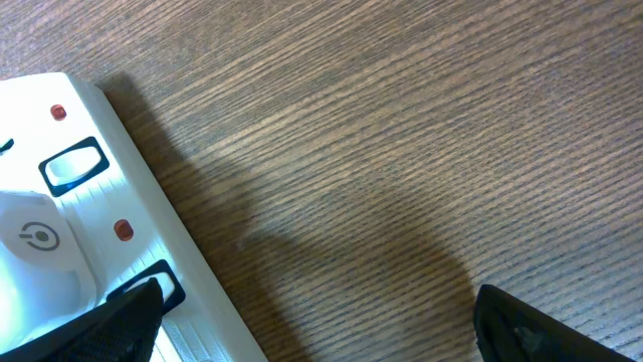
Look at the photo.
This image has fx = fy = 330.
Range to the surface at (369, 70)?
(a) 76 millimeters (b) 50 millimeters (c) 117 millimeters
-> c
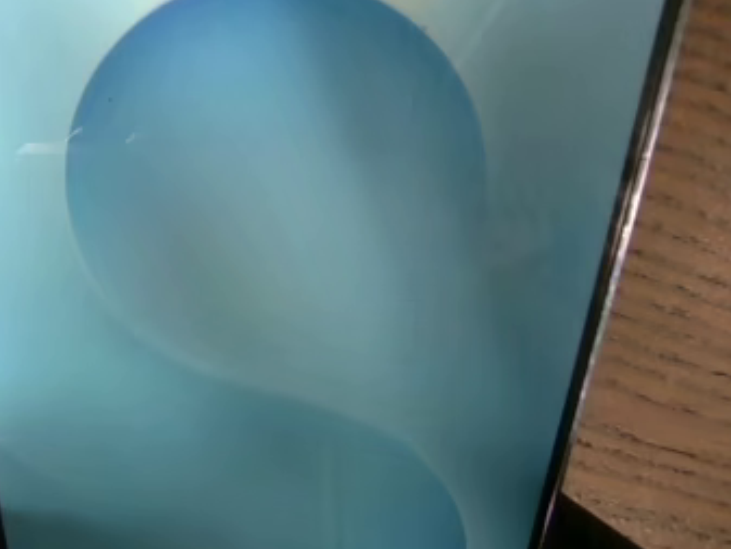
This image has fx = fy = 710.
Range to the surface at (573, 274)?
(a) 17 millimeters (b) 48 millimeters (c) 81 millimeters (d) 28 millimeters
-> c
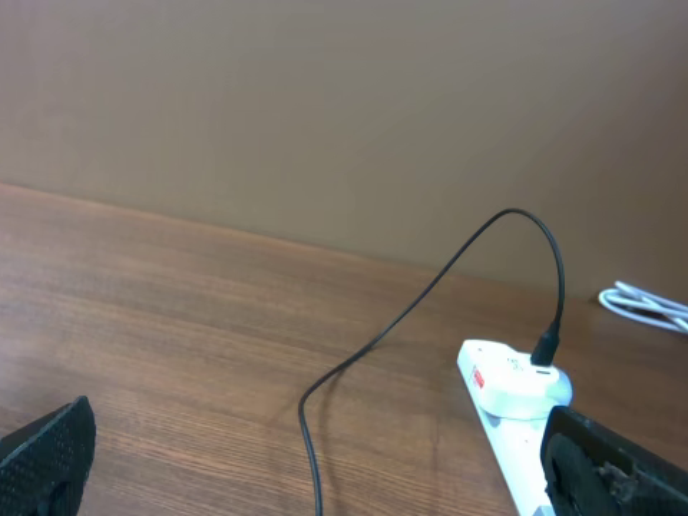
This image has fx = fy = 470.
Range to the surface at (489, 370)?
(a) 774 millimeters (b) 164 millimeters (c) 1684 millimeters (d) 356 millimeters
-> d
